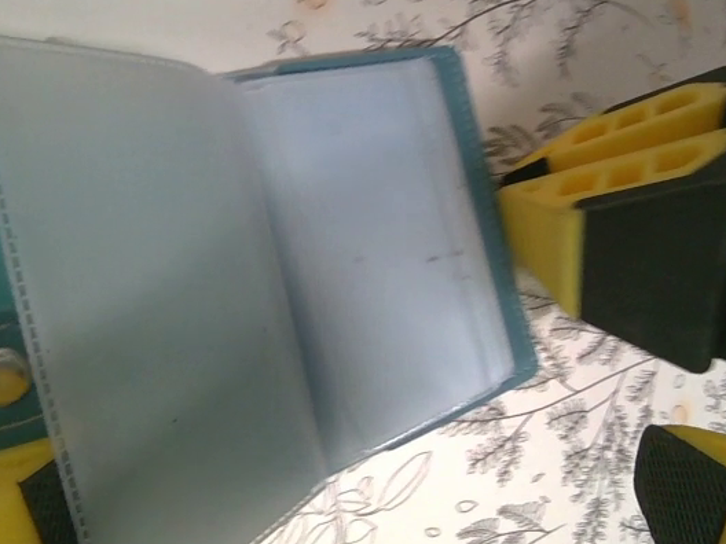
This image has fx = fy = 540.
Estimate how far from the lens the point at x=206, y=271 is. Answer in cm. Around 10.4 cm
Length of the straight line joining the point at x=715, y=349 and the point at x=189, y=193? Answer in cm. Around 13.3 cm
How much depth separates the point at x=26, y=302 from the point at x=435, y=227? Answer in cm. Around 7.0 cm
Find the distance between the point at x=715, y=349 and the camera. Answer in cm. Around 13.5 cm
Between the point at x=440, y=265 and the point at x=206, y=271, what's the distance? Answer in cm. Around 6.8 cm
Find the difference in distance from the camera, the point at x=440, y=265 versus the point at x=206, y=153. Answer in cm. Around 3.4 cm
